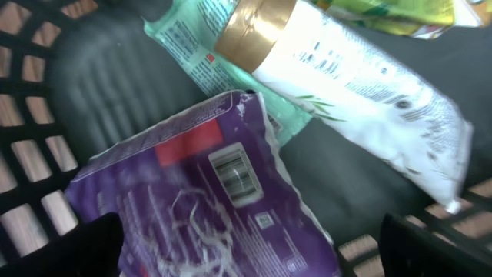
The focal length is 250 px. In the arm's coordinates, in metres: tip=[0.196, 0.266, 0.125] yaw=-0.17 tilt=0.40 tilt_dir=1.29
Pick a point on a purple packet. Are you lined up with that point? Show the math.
Purple packet: at (192, 181)
Spot straight below the gripper: (242, 199)
Offset right in the picture ~ -0.027 m
Offset up in the picture ~ 0.009 m
Picture right, in the arm's axes = (cos(yaw), sin(yaw)) = (cos(-0.17), sin(-0.17)) = (0.986, -0.169)
Picture up, in the arm's axes = (-sin(yaw), cos(yaw)) = (0.169, 0.986)
Move = offset right * picture right + offset up * picture up = -0.027 * (0.986, -0.169) + 0.009 * (0.169, 0.986) = (-0.025, 0.013) m
New position = tip + move = (0.196, 0.266) + (-0.025, 0.013) = (0.171, 0.279) m
Length of the move = sqrt((-0.025)**2 + 0.013**2) = 0.028 m
Lined up (within 0.02 m)? 0.028 >= 0.02, so no
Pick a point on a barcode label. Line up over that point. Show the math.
Barcode label: at (229, 161)
Spot straight below the gripper: (242, 199)
Offset right in the picture ~ -0.007 m
Offset up in the picture ~ 0.020 m
Picture right, in the arm's axes = (cos(yaw), sin(yaw)) = (cos(-0.17), sin(-0.17)) = (0.986, -0.169)
Picture up, in the arm's axes = (-sin(yaw), cos(yaw)) = (0.169, 0.986)
Move = offset right * picture right + offset up * picture up = -0.007 * (0.986, -0.169) + 0.020 * (0.169, 0.986) = (-0.004, 0.021) m
New position = tip + move = (0.196, 0.266) + (-0.004, 0.021) = (0.192, 0.287) m
Length of the move = sqrt((-0.004)**2 + 0.021**2) = 0.021 m
Already lined up (within 0.02 m)? 0.021 >= 0.02, so no
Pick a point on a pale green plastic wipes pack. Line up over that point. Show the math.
Pale green plastic wipes pack: at (187, 30)
Spot straight below the gripper: (242, 199)
Offset right in the picture ~ -0.038 m
Offset up in the picture ~ 0.105 m
Picture right, in the arm's axes = (cos(yaw), sin(yaw)) = (cos(-0.17), sin(-0.17)) = (0.986, -0.169)
Picture up, in the arm's axes = (-sin(yaw), cos(yaw)) = (0.169, 0.986)
Move = offset right * picture right + offset up * picture up = -0.038 * (0.986, -0.169) + 0.105 * (0.169, 0.986) = (-0.020, 0.110) m
New position = tip + move = (0.196, 0.266) + (-0.020, 0.110) = (0.176, 0.376) m
Length of the move = sqrt((-0.020)**2 + 0.110**2) = 0.112 m
Already lined up (within 0.02 m)? 0.112 >= 0.02, so no
